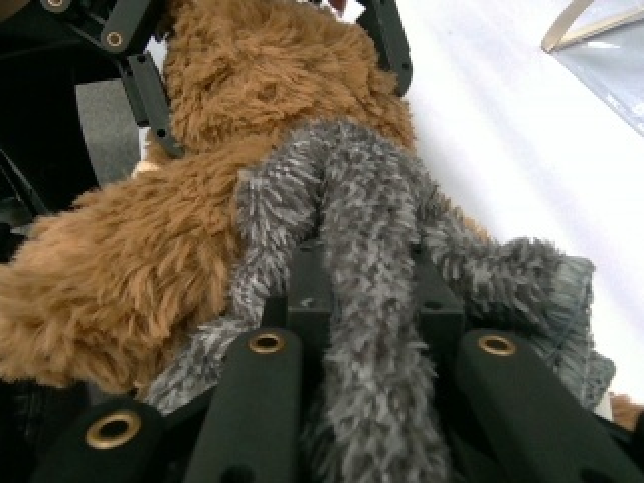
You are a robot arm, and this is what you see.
Question: Give me the depth of the grey cloth seen at (369, 262). In centimeters, please. Answer in a sentence.
Answer: The camera is 8.2cm from the grey cloth seen at (369, 262).

Question: Compare the depth of point (377, 379) and point (508, 91); which is closer to the camera? Answer in a sentence.
Answer: That would be point (377, 379).

Question: whats closer to the camera point (395, 264) or point (228, 133)
Answer in a sentence.
Answer: Point (395, 264) is closer to the camera.

Question: Work out which of point (115, 97) and point (433, 168) is closer to the camera. Tell me briefly.
Answer: Point (433, 168), it seems.

Question: Could you work out the distance between point (508, 91) and the grey cloth seen at (369, 262), in centimeters? Answer in a sentence.
Answer: That's roughly 27.4cm.

Question: Depth to point (536, 97), please. In centimeters, please. Answer in a sentence.
Answer: It's 29.7cm away.

Question: How far does point (433, 168) sit from point (115, 97), in centimeters? Tell me briefly.
Answer: About 157.2cm.

